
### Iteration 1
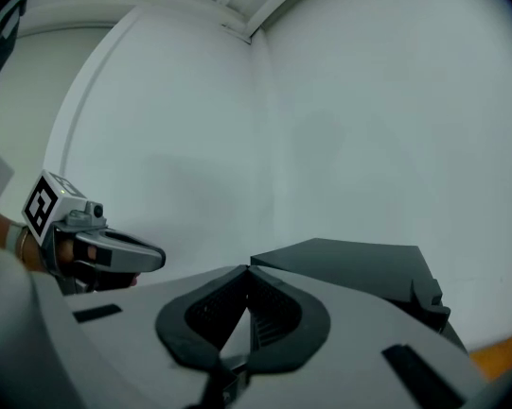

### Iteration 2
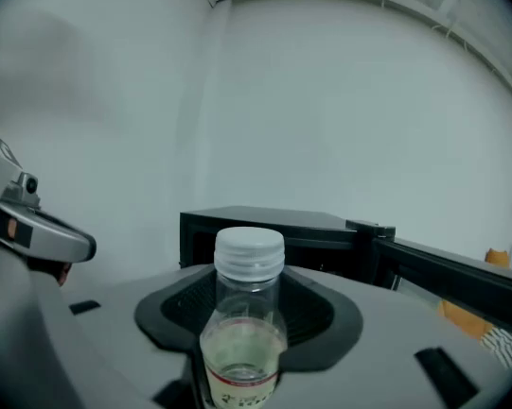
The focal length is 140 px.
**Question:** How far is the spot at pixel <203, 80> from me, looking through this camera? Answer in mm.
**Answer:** 574 millimetres

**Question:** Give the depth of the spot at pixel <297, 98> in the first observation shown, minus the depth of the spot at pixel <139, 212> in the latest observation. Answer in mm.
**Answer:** 147 millimetres

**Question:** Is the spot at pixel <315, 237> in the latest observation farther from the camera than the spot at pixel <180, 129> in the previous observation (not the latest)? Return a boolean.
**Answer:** false

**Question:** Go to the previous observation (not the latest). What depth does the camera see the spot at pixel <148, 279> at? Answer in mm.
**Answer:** 465 millimetres

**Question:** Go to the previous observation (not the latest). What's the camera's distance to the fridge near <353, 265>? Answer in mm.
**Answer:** 263 millimetres

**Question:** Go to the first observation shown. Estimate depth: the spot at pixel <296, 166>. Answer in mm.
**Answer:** 653 millimetres

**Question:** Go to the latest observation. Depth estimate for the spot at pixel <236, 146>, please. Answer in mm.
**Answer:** 592 millimetres

